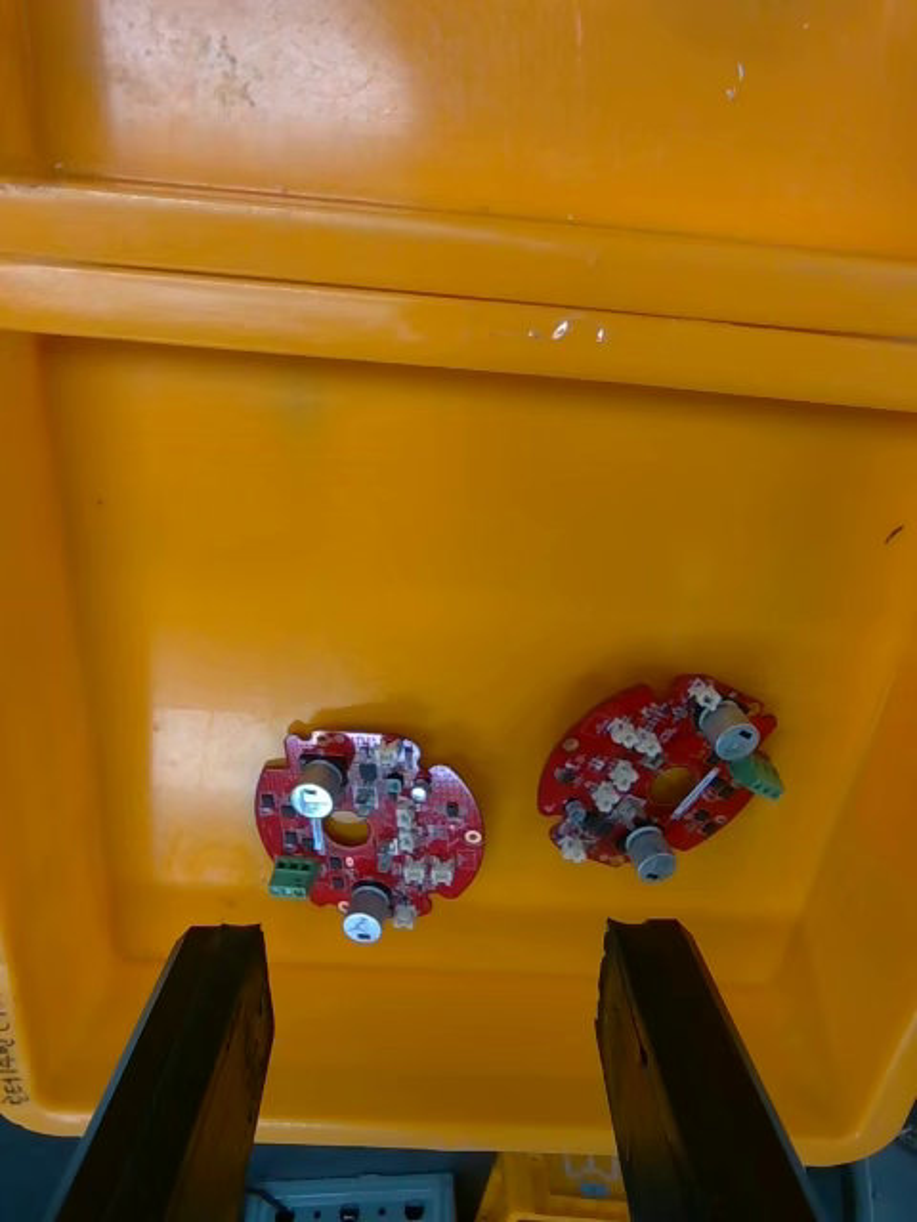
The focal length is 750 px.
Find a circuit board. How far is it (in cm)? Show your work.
Pixel: (411, 833)
Edges: (256, 793), (483, 855)
Span in the image = √((483 - 256)² + (855 - 793)²) = 235 px
Actual span ≈ 9.1 cm
Distance = focal length · actual span / span in the image = 750 · 9.1 / 235 = 29.0 cm
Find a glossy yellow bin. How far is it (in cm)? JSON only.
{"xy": [554, 358], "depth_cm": 16.9}
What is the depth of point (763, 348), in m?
0.169
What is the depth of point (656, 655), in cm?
27.2
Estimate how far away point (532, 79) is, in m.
0.201
